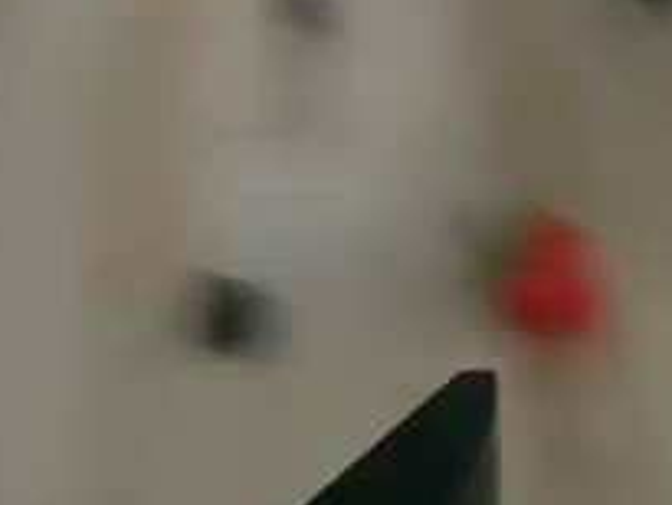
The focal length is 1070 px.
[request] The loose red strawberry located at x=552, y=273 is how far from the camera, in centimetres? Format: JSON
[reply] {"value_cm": 29.5}
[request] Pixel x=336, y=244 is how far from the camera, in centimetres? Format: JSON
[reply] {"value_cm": 34.0}
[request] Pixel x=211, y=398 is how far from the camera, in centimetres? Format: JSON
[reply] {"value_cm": 32.2}
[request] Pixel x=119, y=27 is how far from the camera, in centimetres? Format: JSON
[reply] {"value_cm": 40.0}
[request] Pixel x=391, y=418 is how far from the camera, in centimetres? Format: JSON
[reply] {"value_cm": 30.8}
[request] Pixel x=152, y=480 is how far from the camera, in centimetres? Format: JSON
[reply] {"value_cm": 31.2}
